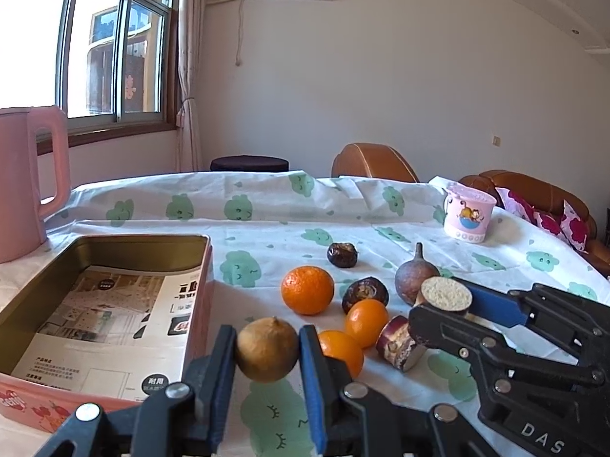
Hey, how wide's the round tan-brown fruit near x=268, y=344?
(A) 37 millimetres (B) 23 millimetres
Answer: (B)
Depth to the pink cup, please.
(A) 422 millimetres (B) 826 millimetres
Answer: (A)
